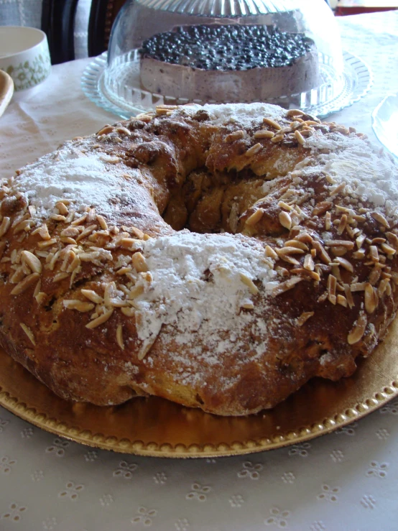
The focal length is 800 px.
**Question:** Guess how far the sliced almond located at (358, 329) is from the lens.
1: 80 in
2: 40 in
3: 20 in
**Answer:** 3

**Question:** Measure the glass cake plate located at (146, 100) for me, longest side.
1: 19 in
2: 30 in
3: 13 in
4: 8 in
**Answer:** 3

**Question:** Checking: how far is the sliced almond located at (358, 329) from the glass cake plate located at (146, 100)?
1: 17 in
2: 77 in
3: 36 in
**Answer:** 1

**Question:** What's the span of the sliced almond located at (358, 329) along its longest direction?
1: 1 in
2: 2 in
**Answer:** 1

**Question:** How far does the glass cake plate located at (146, 100) lie from the point of view of this shot?
1: 10 in
2: 34 in
3: 18 in
**Answer:** 2

